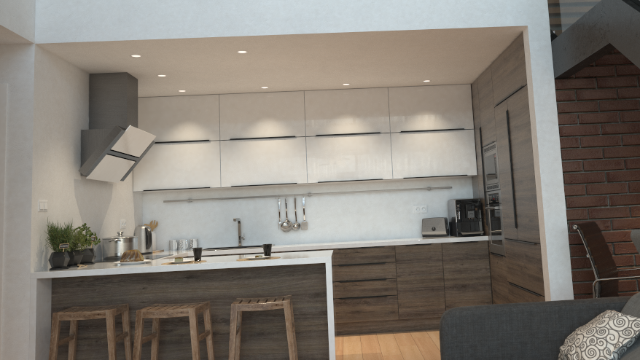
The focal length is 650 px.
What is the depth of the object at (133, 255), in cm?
466.9
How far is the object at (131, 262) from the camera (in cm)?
465.4
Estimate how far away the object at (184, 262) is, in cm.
450.0
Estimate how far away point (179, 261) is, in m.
4.457
